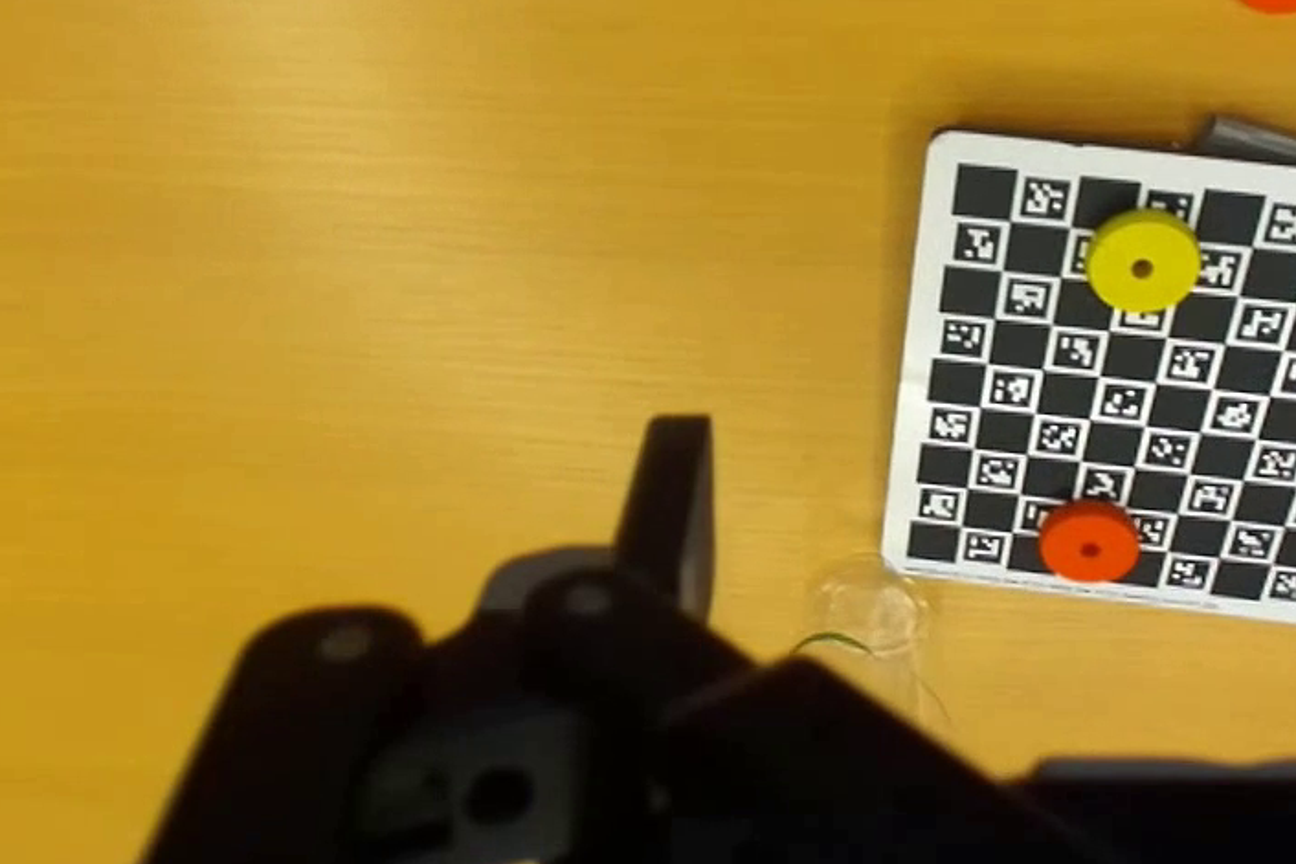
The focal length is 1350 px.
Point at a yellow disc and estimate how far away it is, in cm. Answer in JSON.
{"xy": [1140, 250], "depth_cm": 44.3}
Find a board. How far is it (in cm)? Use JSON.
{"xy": [1206, 411], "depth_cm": 48.5}
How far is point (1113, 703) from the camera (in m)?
0.576
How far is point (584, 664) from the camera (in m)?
0.106
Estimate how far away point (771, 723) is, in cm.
9.1
